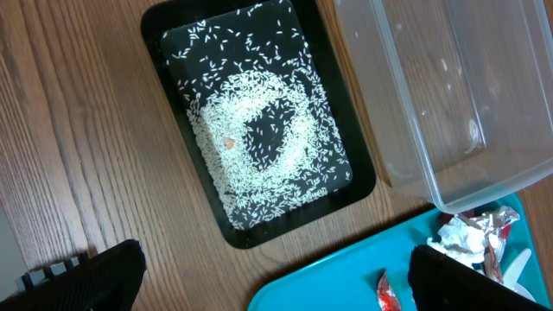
shallower of point (30,283) and point (373,272) = point (30,283)
point (168,231) depth from viewpoint = 0.32 meters
point (236,193) camera range = 0.34 meters
